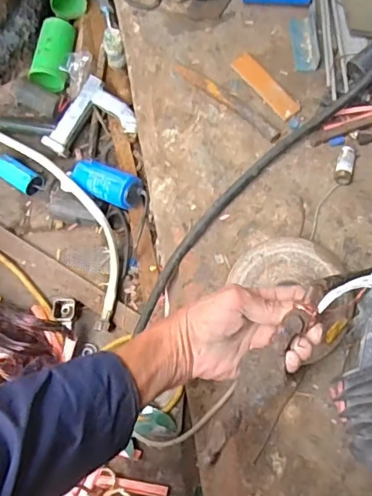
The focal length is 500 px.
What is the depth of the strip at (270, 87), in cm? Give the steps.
Edge pixels: (236, 57), (294, 115)
Physical size ≈ 10.9 cm
Size in the image = √((294 − 236)² + (115 − 57)²) = 82 px
Distance from the camera = focal length × physical size ÷ size in the image = 500 × 10.9 ÷ 82 = 66.5 cm
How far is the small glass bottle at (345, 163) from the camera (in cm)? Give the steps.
Edge pixels: (348, 145), (341, 185)
Physical size ≈ 5.0 cm
Size in the image = √((348 − 341)² + (185 − 145)²) = 41 px
Distance from the camera = focal length × physical size ÷ size in the image = 500 × 5.0 ÷ 41 = 61.0 cm
